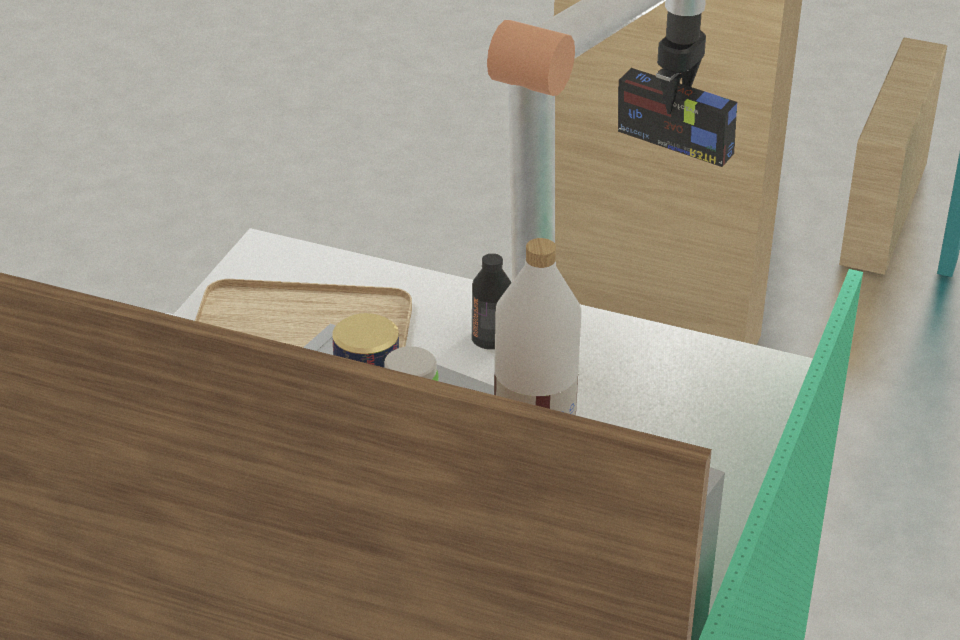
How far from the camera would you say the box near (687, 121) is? Around 2.77 metres
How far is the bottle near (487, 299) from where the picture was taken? Around 2.73 metres
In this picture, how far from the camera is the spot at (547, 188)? Around 2.35 metres
